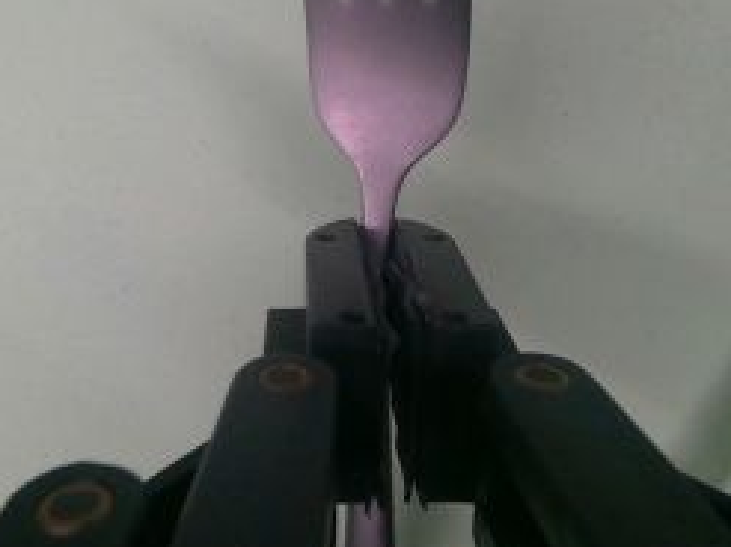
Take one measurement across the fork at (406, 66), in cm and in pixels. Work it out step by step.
Physical size ≈ 2.3 cm
Edges: (310, 66), (465, 66)
Size in the image = 465 - 310 = 155 px
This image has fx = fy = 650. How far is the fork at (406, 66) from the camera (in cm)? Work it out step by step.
Distance = focal length * physical size / size in the image = 650 * 2.3 / 155 = 9.6 cm
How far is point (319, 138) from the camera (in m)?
0.143
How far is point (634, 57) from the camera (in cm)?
12.7
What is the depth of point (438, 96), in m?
0.096
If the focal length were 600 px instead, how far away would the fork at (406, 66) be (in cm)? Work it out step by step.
Distance = focal length * physical size / size in the image = 600 * 2.3 / 155 = 8.9 cm
